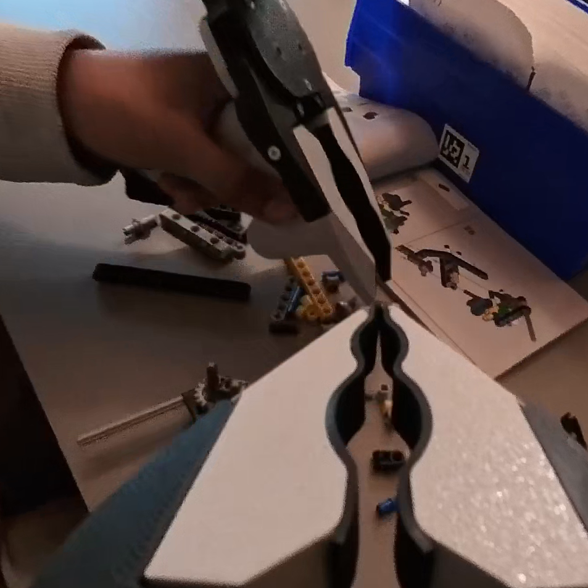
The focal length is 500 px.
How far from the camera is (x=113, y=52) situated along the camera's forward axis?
0.265 meters

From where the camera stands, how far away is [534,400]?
0.274 meters

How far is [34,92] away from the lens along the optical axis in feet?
0.835

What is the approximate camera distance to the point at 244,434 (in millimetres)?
88

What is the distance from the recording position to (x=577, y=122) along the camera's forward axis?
302 millimetres

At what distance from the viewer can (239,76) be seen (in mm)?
230

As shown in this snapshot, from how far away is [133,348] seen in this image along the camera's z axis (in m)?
0.285

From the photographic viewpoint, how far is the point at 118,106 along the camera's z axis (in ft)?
0.844

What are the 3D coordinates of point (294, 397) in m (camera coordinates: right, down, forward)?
(0.001, 0.021, 0.096)

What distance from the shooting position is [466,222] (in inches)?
15.04
